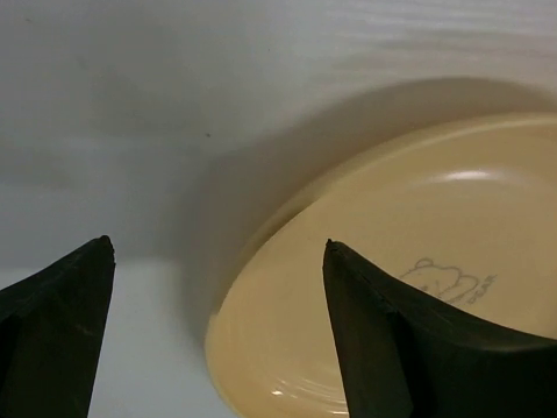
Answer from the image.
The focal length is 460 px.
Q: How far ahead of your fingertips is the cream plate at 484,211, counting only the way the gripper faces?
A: About 2.5 cm along the axis.
